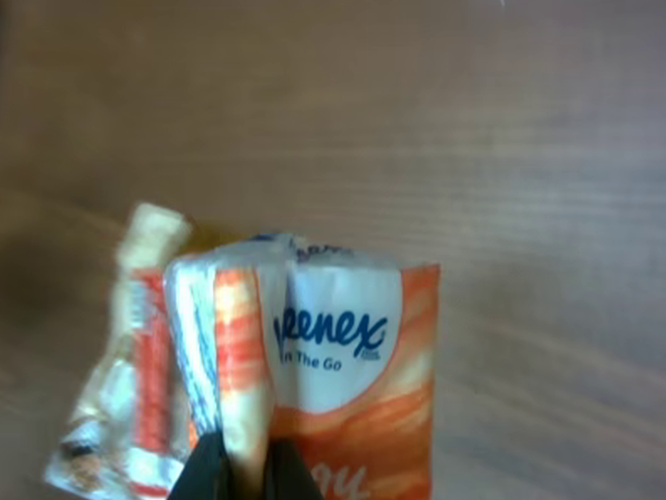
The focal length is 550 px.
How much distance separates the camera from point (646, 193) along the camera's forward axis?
0.31 meters

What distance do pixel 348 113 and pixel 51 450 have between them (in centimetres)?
36.3

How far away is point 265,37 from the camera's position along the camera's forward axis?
0.39m

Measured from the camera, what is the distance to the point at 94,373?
0.42m

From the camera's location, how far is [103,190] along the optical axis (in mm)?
431

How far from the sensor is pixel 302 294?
0.09 m

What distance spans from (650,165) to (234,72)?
26.8 centimetres

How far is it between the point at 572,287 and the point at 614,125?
90 millimetres

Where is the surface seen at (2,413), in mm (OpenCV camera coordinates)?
(-296, 147, 447)

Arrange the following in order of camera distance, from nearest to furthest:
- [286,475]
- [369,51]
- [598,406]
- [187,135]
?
1. [286,475]
2. [598,406]
3. [369,51]
4. [187,135]

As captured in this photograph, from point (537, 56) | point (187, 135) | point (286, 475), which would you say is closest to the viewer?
point (286, 475)

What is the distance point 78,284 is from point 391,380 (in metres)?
0.40

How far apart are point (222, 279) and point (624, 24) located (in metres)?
0.32

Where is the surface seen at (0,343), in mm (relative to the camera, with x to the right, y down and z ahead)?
(-302, 85, 455)

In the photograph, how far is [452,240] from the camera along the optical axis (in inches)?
13.36

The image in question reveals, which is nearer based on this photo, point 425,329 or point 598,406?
point 425,329

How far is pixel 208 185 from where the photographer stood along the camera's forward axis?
1.306 feet

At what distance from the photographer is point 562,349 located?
1.036 ft

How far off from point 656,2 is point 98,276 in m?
0.41

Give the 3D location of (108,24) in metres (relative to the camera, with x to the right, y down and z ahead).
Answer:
(-0.192, -0.193, 0.446)

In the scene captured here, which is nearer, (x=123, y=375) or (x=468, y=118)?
(x=468, y=118)

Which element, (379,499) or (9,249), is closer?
(379,499)

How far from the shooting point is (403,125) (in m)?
0.36
